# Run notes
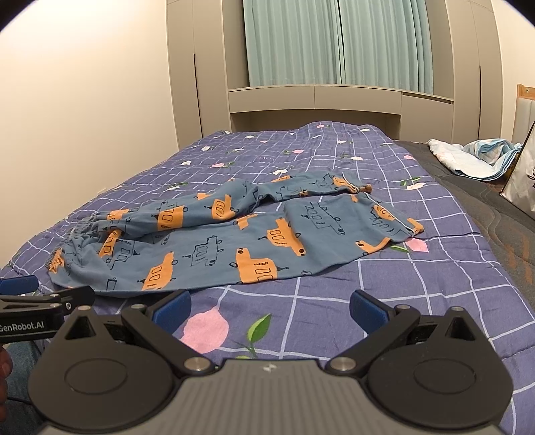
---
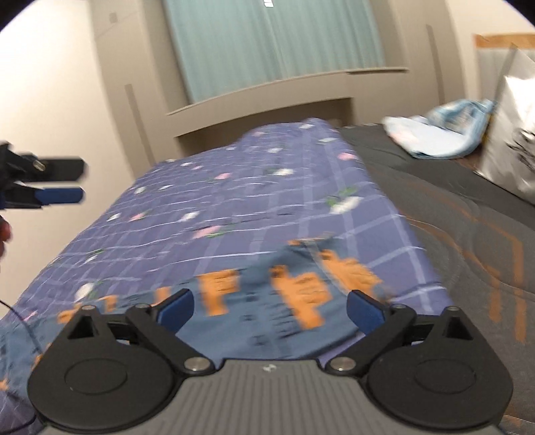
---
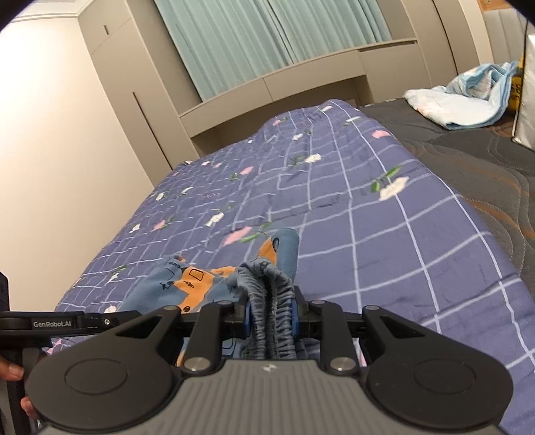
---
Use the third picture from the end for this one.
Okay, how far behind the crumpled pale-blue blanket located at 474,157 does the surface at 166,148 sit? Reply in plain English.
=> Behind the crumpled pale-blue blanket located at 474,157, at a greater camera distance, sits the surface at 166,148, by 1.15 meters.
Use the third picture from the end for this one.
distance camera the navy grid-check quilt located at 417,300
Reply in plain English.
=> The navy grid-check quilt located at 417,300 appears at a camera distance of 0.21 meters.
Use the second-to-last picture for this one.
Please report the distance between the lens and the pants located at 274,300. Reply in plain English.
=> Seen from the camera, the pants located at 274,300 lies at a depth of 0.25 meters.
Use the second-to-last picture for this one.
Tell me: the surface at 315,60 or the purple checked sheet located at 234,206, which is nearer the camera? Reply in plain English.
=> Depth-wise, of the surface at 315,60 and the purple checked sheet located at 234,206, the nearer is the purple checked sheet located at 234,206.
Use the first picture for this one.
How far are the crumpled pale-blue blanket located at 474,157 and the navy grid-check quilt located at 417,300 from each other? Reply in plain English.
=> The Euclidean distance from the crumpled pale-blue blanket located at 474,157 to the navy grid-check quilt located at 417,300 measures 1.05 meters.
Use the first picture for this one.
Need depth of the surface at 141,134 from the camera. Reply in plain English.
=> Relative to the camera, the surface at 141,134 sits at a depth of 1.62 meters.
